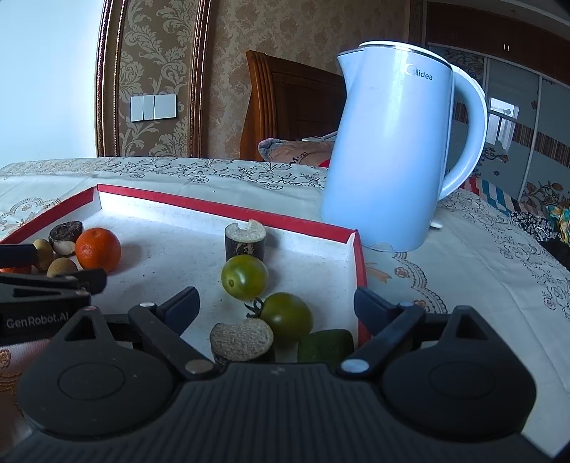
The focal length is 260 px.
Relative to the camera, point column 93, row 118 sits at a depth of 67.4 cm.
Straight-line distance, point column 192, row 406 to point column 467, row 296: 27.4 cm.
The distance between the lens and point column 270, row 139 is 108.4 cm.
Depth comparison of point column 319, row 50 and point column 279, row 180: the farther is point column 319, row 50.
Of point column 467, row 296 and point column 192, row 406, nearest the camera position is point column 192, row 406.
Point column 130, row 29 sits 60.4 cm from the camera.
The distance of point column 130, row 29 from point column 270, row 139 is about 72.6 cm.
